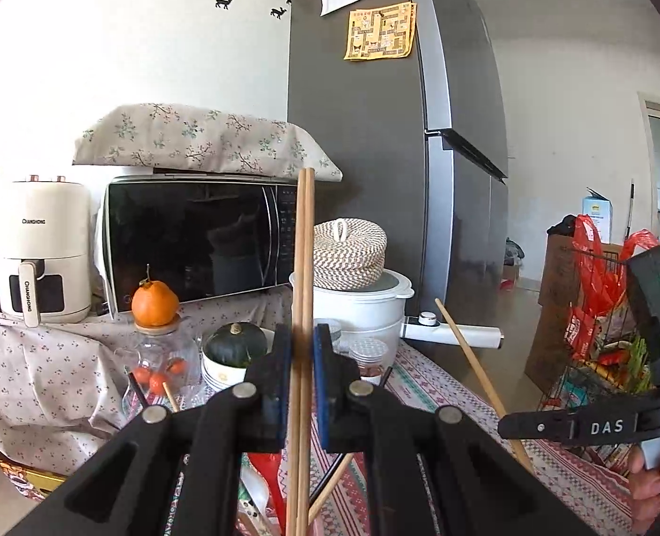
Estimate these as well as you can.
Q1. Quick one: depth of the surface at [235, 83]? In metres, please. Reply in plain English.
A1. The camera is separated from the surface at [235, 83] by 0.808 metres.

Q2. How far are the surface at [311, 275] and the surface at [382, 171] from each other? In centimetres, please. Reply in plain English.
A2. The actual distance between the surface at [311, 275] and the surface at [382, 171] is close to 65.7 centimetres.

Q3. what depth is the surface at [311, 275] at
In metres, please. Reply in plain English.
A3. The estimated depth of the surface at [311, 275] from the camera is 0.136 metres.

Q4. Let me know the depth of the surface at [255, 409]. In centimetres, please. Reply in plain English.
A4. The camera is separated from the surface at [255, 409] by 7.5 centimetres.

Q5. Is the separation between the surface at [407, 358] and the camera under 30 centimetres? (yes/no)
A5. no

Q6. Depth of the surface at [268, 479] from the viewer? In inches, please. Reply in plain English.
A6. Looking through the camera, the surface at [268, 479] is about 6.9 inches away.

